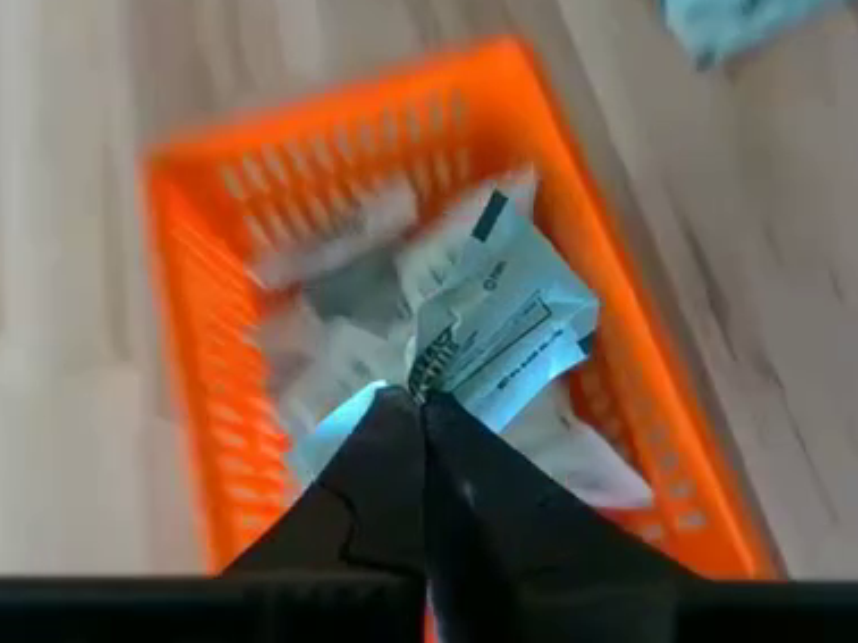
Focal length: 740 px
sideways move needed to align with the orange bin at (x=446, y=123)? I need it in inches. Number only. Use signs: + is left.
-0.6
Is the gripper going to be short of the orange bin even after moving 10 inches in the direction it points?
No
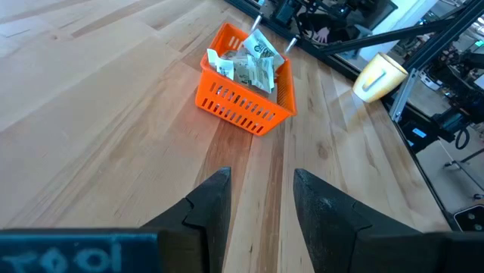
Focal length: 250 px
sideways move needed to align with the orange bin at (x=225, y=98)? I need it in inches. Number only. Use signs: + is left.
1.2
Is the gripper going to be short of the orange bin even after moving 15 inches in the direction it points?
No
